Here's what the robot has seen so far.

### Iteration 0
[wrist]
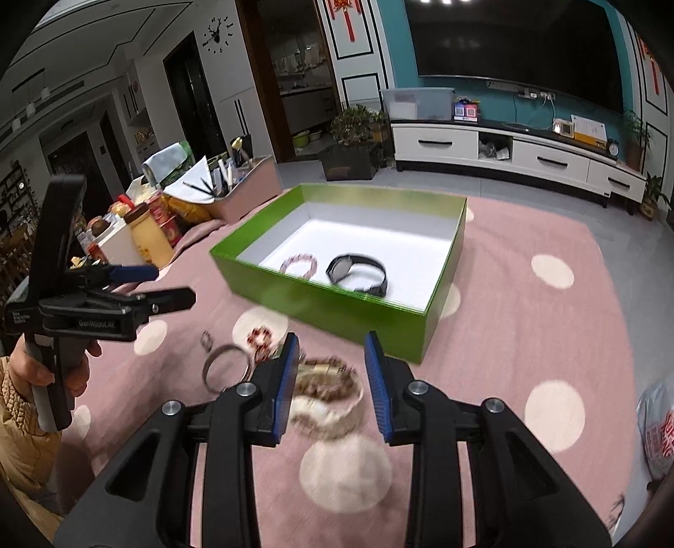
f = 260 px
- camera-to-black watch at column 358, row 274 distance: 0.33 meters
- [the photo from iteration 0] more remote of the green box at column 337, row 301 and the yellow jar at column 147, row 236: the yellow jar

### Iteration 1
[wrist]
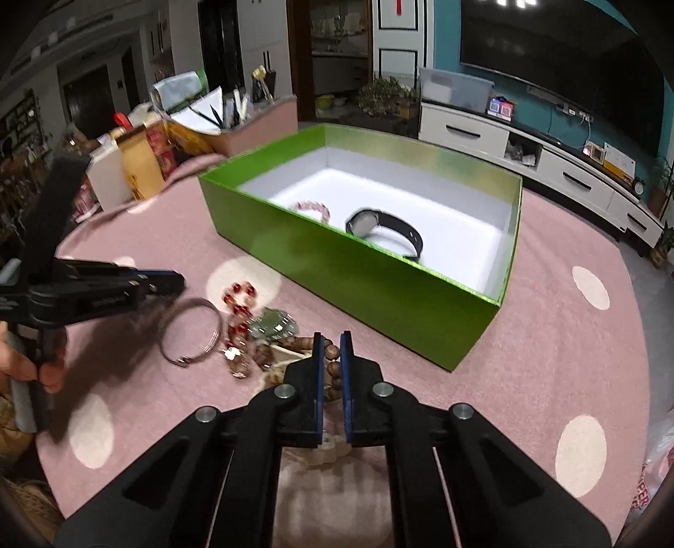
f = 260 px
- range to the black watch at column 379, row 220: 0.24 meters
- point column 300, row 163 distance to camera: 0.34 meters
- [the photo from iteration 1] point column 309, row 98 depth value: 2.37 meters
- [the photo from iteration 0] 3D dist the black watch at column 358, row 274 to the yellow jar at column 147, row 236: 0.43 meters
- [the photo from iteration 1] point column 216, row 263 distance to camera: 0.24 meters
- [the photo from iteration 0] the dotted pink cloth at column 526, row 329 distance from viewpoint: 0.21 meters
